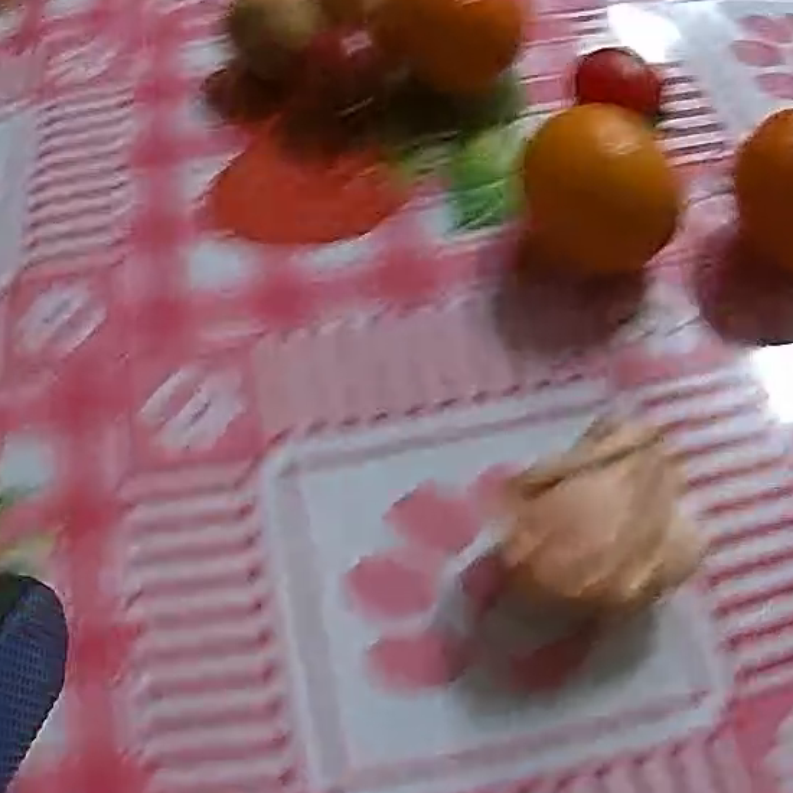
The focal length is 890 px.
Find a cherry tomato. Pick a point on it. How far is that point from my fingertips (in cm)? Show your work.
Where the fingertips would meet: at (433, 562), depth ≈ 13.1 cm
Cherry tomato: at (613, 78), depth ≈ 20.1 cm
Forward = object depth - fingertip depth = 20.1 - 13.1 = 7.0 cm
Right of the fingertips ≈ 4.2 cm
Down from the fingertips ≈ -9.4 cm
Straight-line distance = √(forward² + right² + down²) = √(7.0² + 4.2² + (-9.4)²) = 12.4 cm
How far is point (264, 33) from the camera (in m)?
0.21
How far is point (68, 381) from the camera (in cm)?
17.8
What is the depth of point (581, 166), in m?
0.17
